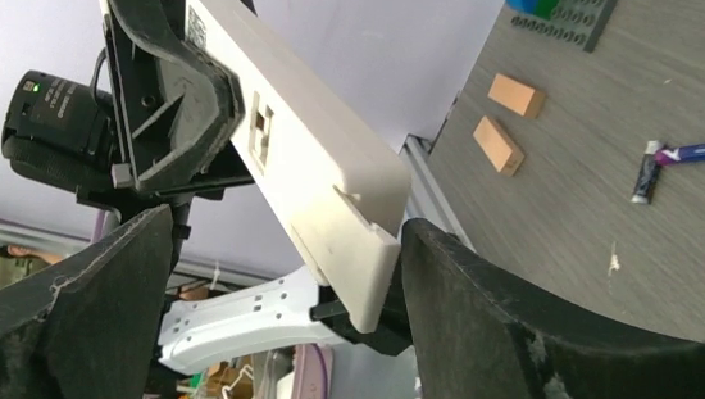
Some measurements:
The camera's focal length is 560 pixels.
[INFO] the purple battery at (691, 154) distance from the dark battery at (641, 181): 4 cm
[INFO] real distance the spot at pixel (649, 177) to the spot at pixel (595, 112): 9 cm
[INFO] depth of the purple battery at (691, 154): 35 cm
[INFO] camera range to the spot at pixel (649, 177): 38 cm
[INFO] the dark battery at (641, 181) z-depth: 38 cm
